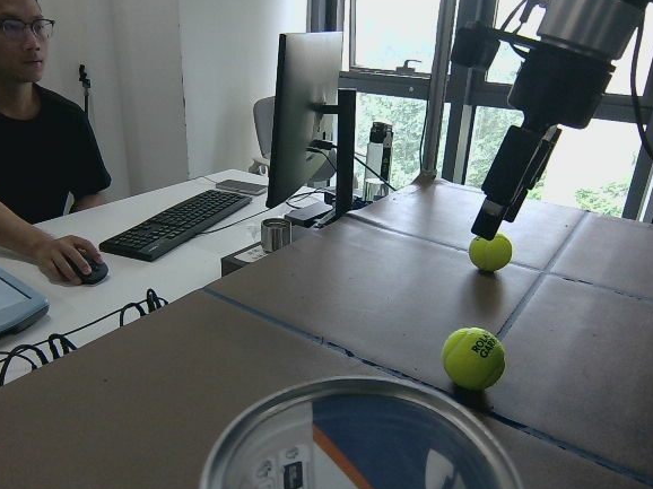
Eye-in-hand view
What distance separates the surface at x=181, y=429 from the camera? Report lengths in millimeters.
512

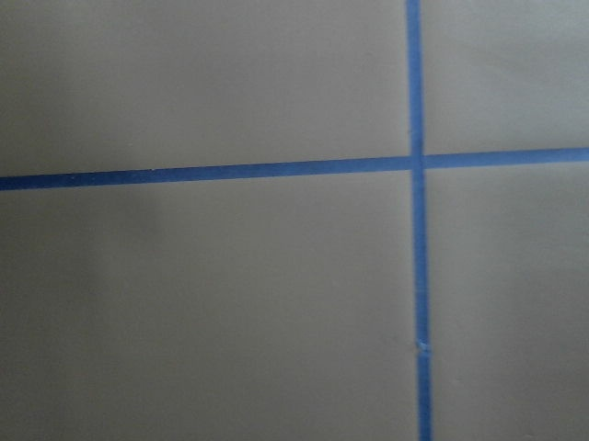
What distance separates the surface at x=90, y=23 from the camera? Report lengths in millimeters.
312

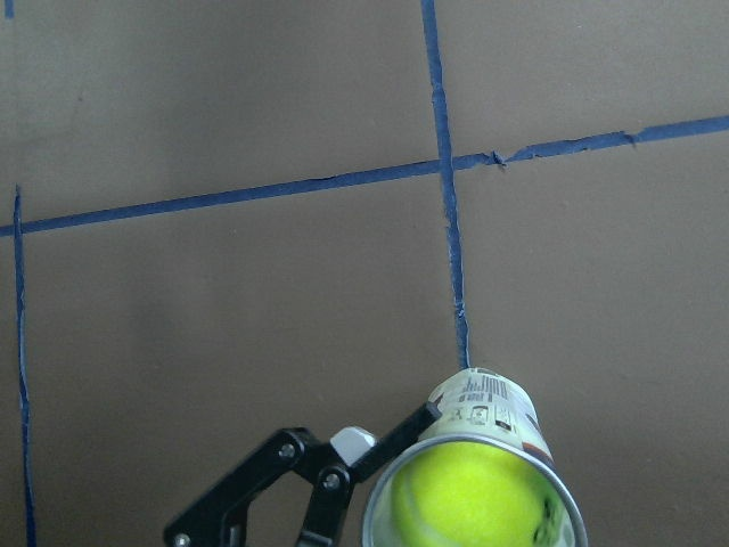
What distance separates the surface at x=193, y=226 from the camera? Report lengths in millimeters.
450

